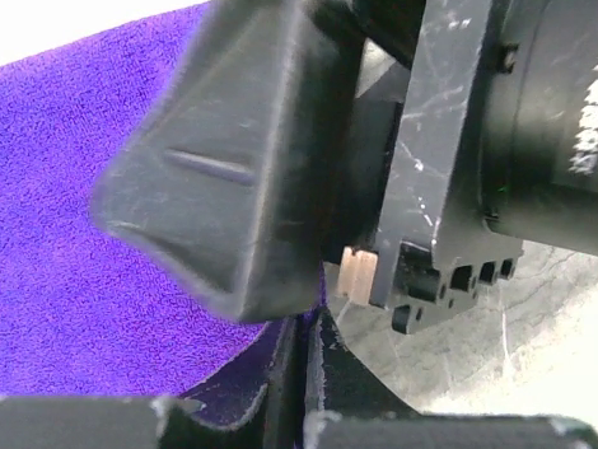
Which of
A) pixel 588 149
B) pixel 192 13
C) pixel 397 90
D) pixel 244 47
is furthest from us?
pixel 192 13

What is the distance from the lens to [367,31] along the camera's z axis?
0.277 ft

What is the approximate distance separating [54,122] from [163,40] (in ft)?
0.150

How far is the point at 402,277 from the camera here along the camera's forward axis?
0.084 metres

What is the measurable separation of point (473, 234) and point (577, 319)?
0.363ft

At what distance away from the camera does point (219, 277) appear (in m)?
0.094

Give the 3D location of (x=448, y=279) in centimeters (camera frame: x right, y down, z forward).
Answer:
(2.7, 1.0, 9.0)

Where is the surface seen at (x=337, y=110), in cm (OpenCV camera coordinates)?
(0.7, -2.0, 8.9)

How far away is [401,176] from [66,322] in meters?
0.149

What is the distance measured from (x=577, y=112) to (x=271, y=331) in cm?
7.8

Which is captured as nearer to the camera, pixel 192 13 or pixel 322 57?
pixel 322 57

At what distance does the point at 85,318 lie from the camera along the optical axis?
0.593 feet

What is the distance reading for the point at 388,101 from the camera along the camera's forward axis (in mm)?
142

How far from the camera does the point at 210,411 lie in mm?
72

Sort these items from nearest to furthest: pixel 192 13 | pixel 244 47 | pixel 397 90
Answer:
pixel 244 47 < pixel 397 90 < pixel 192 13

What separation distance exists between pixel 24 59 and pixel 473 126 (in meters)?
0.157

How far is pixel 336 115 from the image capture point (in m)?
0.089

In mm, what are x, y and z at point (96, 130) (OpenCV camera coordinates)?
(-66, -31, 169)

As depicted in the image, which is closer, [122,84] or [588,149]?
[588,149]

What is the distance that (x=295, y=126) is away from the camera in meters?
0.082

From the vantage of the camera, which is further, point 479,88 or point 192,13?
point 192,13

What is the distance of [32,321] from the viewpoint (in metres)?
0.184
